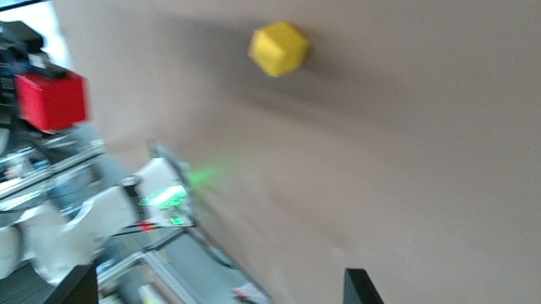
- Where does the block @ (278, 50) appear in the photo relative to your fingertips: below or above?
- Above.
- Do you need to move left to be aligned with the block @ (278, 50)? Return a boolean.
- False
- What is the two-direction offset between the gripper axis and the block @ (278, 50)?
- 1.8 in to the right, 4.4 in up.
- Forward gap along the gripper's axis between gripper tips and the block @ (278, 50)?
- Roughly 15.4 in.
